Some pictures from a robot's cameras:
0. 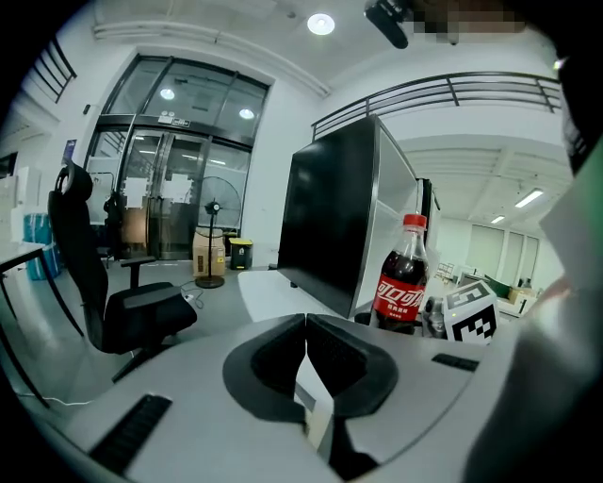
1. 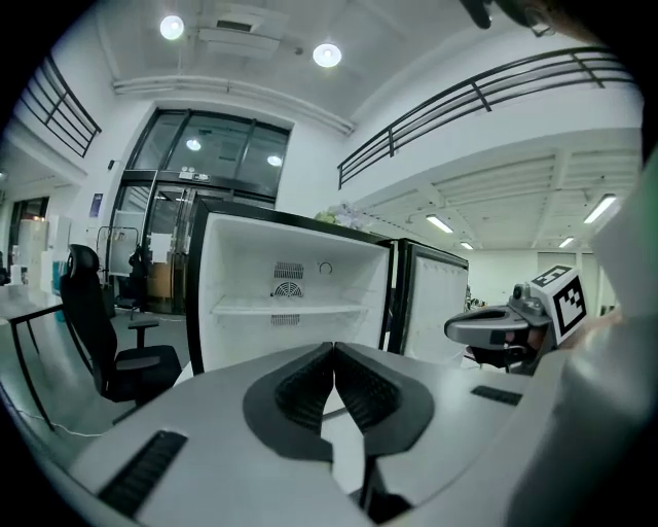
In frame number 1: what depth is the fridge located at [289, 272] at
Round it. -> ~18 in
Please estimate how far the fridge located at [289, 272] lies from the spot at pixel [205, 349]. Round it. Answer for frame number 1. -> ~12 in
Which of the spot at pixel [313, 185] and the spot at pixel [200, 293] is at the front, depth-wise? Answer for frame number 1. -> the spot at pixel [200, 293]
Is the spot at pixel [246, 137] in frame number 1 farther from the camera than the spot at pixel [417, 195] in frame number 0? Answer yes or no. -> yes
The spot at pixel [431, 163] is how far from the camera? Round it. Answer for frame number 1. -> ~57 in
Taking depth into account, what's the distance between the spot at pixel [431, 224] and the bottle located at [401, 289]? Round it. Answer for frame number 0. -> ~22 in
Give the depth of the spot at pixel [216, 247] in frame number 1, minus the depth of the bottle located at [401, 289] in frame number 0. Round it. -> 3 in
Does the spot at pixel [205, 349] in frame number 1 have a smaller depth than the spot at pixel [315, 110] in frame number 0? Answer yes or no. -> yes
